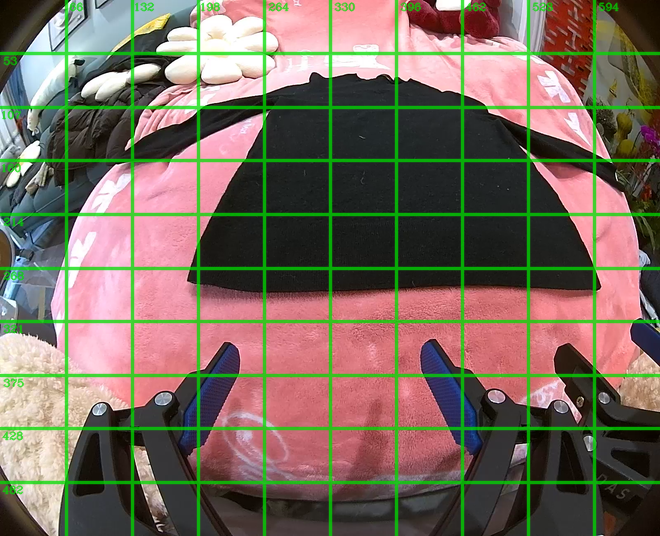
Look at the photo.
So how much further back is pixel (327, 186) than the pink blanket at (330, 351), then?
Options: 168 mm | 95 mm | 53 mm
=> 53 mm
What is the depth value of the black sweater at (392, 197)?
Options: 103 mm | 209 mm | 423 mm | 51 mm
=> 209 mm
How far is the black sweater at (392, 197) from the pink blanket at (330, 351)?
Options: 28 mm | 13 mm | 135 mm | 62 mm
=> 135 mm
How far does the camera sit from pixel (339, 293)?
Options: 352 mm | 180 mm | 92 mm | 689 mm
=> 180 mm
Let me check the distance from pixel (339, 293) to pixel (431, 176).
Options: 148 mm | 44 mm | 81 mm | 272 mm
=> 148 mm
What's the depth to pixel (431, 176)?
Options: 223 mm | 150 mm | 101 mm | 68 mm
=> 223 mm
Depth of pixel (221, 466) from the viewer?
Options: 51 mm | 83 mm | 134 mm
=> 134 mm
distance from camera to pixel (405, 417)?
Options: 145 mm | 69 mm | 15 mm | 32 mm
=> 145 mm
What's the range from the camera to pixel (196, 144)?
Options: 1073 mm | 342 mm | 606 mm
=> 342 mm
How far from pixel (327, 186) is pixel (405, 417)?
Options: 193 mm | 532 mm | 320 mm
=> 193 mm
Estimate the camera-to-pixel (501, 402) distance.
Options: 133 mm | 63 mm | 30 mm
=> 63 mm
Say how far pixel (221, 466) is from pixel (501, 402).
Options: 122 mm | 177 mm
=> 177 mm
